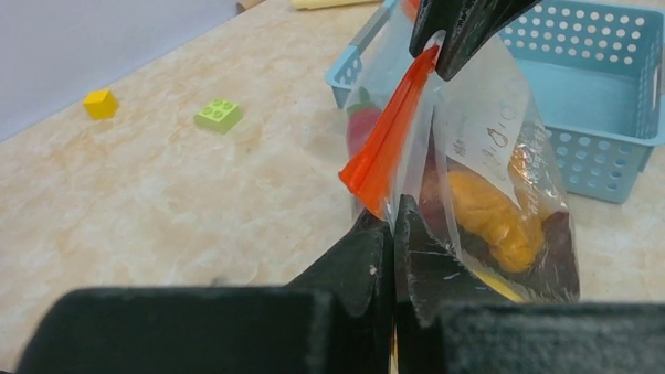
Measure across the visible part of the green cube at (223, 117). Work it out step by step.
Real size ≈ 4.0 cm
Edges: (203, 110), (237, 122)
Size in pixels = √((237 − 203)² + (122 − 110)²) = 36 px
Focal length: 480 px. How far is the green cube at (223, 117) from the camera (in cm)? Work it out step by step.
Distance = focal length × real size ÷ size in pixels = 480 × 4.0 ÷ 36 = 53.3 cm
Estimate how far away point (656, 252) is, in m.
0.379
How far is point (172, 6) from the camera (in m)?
0.685
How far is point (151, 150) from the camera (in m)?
0.525
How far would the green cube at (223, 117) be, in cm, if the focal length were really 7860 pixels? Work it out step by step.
Distance = focal length × real size ÷ size in pixels = 7860 × 4.0 ÷ 36 = 873.3 cm
